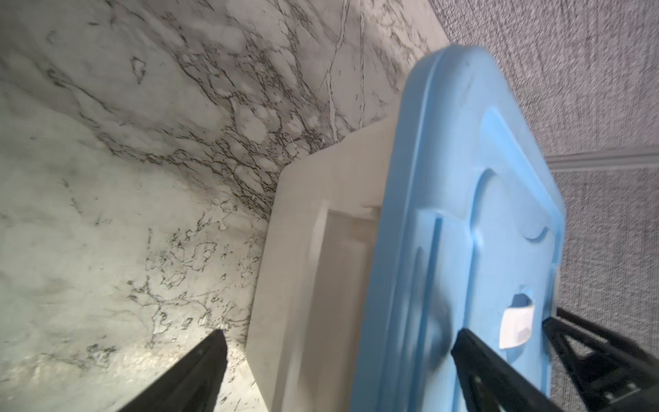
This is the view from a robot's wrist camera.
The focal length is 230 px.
Query: what's the in-plane offset to the blue lid from the tool tip's line
I need it in centimetres.
Result: 6.5 cm right, 3.1 cm up
Query: how far do the fingers have to go forward to get to the blue lid
I need it in centimetres.
Result: 3.2 cm
